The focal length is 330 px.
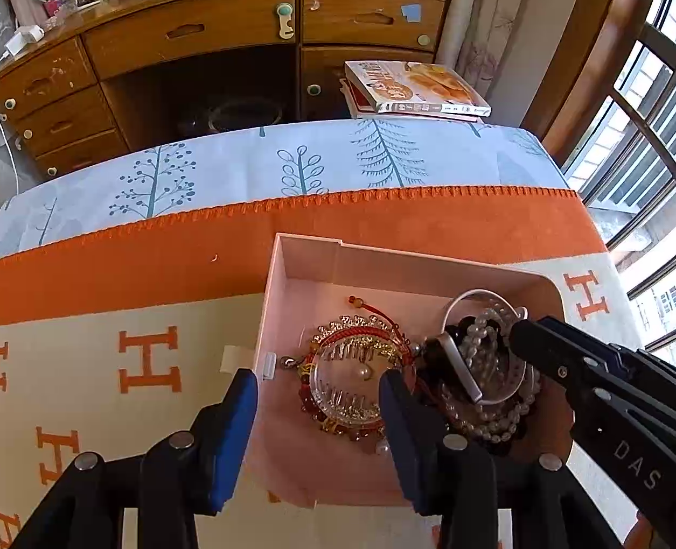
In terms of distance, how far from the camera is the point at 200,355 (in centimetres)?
18.8

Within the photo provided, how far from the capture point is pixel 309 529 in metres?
0.145

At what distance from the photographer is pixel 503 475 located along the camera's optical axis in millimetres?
64

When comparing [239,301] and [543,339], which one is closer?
[543,339]

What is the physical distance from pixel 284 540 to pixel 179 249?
0.206m

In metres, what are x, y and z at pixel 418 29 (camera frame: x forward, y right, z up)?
(0.610, 0.201, 0.582)

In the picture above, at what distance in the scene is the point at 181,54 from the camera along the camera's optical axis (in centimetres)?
57.6

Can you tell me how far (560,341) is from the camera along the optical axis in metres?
0.120

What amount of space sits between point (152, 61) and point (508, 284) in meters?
0.824

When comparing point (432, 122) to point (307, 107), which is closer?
point (432, 122)

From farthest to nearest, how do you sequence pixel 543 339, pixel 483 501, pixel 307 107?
pixel 307 107, pixel 543 339, pixel 483 501

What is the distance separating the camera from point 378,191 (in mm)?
256

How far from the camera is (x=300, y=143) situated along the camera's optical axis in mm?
284

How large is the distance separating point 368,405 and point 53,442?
0.221 m

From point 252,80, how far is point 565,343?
3.506ft

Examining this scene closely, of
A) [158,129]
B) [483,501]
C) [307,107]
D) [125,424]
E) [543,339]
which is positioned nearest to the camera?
[483,501]

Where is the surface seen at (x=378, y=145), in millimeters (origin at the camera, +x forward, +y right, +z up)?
(292, 39, 121)

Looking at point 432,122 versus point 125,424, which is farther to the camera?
point 432,122

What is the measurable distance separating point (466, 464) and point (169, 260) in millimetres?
221

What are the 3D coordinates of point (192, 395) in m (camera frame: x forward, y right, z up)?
(0.176, -0.087, -0.072)

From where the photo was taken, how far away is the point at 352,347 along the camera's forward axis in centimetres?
19.1

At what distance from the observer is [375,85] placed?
51.6 cm

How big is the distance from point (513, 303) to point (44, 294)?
0.365m
